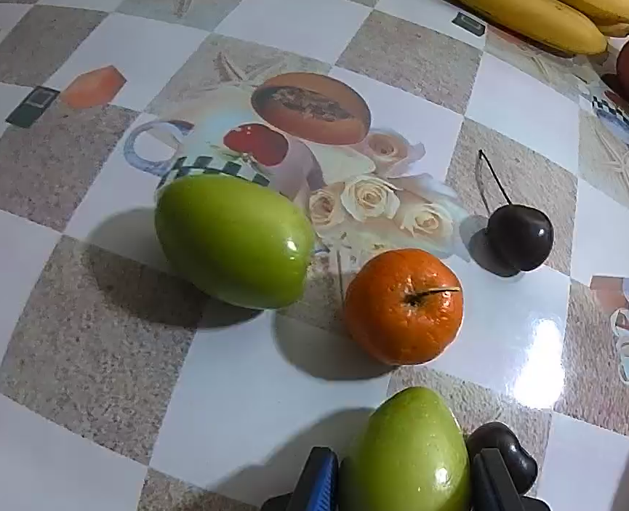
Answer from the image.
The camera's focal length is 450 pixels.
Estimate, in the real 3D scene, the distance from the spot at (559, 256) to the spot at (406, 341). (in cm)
Around 9.9 cm.
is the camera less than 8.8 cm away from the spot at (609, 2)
Nope.
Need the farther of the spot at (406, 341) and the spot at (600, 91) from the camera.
The spot at (600, 91).
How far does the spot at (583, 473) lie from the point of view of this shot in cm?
Around 13.4 cm.
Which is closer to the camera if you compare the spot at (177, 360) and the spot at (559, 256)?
The spot at (177, 360).
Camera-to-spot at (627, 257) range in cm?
Around 18.4 cm.
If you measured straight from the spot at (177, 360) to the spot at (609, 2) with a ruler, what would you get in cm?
Around 31.9 cm.
